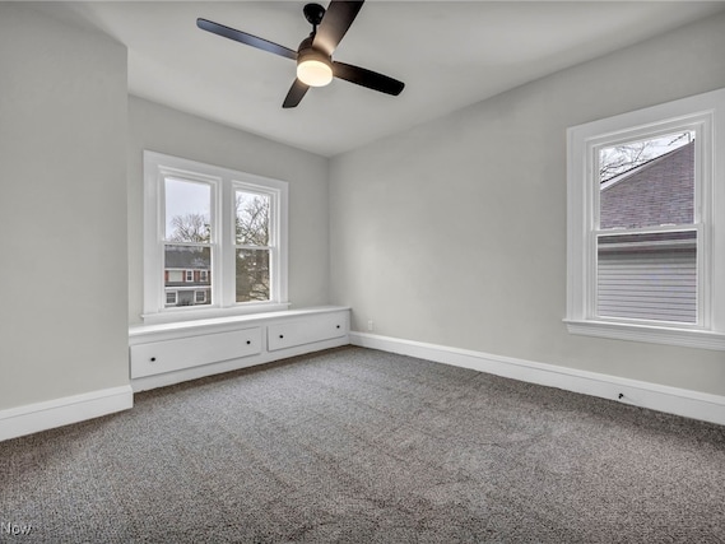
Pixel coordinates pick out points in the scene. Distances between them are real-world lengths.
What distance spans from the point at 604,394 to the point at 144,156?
4.51 m

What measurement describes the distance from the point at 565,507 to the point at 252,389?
2392 millimetres

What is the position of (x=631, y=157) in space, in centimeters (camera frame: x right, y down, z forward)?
(205, -87, 272)

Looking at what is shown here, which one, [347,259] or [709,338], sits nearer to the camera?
[709,338]

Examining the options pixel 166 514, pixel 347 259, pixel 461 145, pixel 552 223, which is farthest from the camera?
pixel 347 259

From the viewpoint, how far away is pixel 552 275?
3.07 metres

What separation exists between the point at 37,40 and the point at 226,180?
6.17 feet

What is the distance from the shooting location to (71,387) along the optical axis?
2497mm

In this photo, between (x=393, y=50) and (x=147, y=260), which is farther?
(x=147, y=260)

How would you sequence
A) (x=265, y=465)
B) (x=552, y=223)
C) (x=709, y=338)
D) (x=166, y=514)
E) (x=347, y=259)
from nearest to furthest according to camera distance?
(x=166, y=514)
(x=265, y=465)
(x=709, y=338)
(x=552, y=223)
(x=347, y=259)

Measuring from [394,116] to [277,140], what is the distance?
1575 mm

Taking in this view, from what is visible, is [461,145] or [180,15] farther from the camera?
[461,145]

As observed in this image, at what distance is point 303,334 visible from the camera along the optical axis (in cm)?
432

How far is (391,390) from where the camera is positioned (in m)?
3.05

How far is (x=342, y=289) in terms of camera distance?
506cm

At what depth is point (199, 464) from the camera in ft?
6.34

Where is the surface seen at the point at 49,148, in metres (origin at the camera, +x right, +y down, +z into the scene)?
(-2.06, -0.81, 2.41)

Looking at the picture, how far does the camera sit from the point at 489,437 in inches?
86.7

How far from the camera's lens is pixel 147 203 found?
11.6 feet

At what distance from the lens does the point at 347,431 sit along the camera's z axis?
231cm

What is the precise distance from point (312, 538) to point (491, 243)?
9.34ft

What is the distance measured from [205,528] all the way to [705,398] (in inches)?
120

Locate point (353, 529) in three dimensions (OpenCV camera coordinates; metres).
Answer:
(-0.03, 1.02, 1.43)
